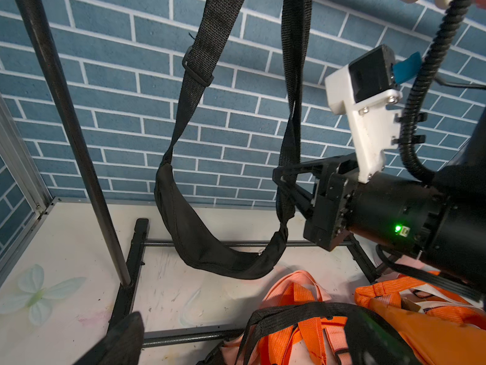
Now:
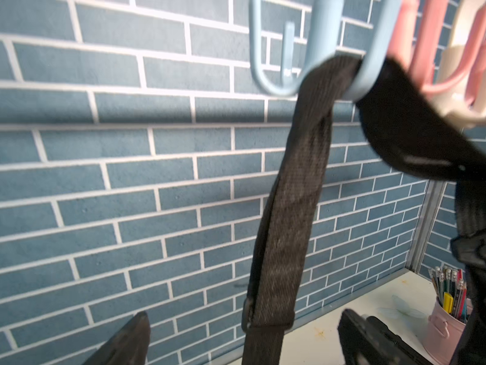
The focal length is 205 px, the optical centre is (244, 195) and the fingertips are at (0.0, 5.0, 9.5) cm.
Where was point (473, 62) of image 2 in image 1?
out of view
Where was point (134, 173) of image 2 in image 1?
[192, 11]
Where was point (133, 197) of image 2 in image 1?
[188, 36]
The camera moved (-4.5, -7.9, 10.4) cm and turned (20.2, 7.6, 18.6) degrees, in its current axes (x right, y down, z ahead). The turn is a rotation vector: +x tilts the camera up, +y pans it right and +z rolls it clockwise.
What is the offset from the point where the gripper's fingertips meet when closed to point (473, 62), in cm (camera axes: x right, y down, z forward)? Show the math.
Same point in image 1: out of view, so can't triangulate
Estimated depth: about 11.3 cm
Right of the camera: about 12.6 cm
Down from the camera: about -6.9 cm
From the fingertips = (right, down, depth) - fingertips = (12.6, -6.9, 11.3) - (0.0, 5.0, 9.5) = (12.6, -11.9, 1.8) cm
If I closed now, would that point be between the fingertips? no
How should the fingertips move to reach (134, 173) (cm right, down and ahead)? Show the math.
Same point in image 1: (192, 11)
Lens distortion: small, but non-square pixels can throw off triangulation
Estimated depth: about 29.4 cm
Right of the camera: about -15.8 cm
Down from the camera: about -3.0 cm
From the fingertips = (right, down, depth) - fingertips = (-15.8, -3.0, 29.4) - (0.0, 5.0, 9.5) = (-15.8, -8.0, 19.9) cm
If I closed now, would that point be between the fingertips? no
